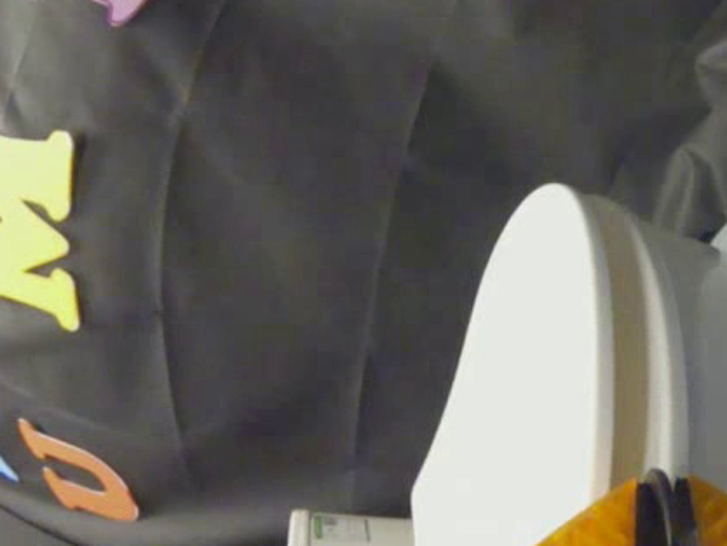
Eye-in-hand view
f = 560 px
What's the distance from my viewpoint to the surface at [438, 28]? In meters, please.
approx. 0.815 m
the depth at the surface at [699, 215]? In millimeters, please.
approx. 880 mm
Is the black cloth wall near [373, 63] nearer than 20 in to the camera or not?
no
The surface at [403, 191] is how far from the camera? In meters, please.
approx. 0.942 m
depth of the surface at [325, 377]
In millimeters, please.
approx. 1082 mm
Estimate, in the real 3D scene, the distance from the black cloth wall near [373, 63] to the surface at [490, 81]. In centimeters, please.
approx. 19.7 cm
